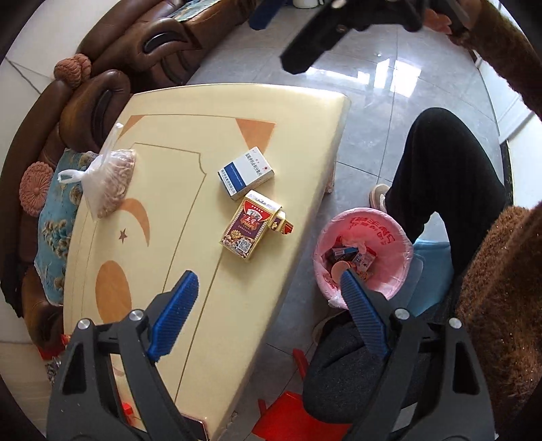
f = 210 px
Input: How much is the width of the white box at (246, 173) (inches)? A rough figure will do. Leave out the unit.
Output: 3
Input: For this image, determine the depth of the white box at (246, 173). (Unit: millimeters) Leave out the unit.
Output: 349
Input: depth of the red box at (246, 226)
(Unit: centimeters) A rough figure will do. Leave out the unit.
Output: 33
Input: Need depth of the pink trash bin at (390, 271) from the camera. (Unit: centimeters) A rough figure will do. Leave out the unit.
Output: 52
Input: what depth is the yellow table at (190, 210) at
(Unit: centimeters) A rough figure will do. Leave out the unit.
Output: 39
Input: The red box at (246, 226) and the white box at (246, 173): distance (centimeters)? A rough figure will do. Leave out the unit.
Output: 9
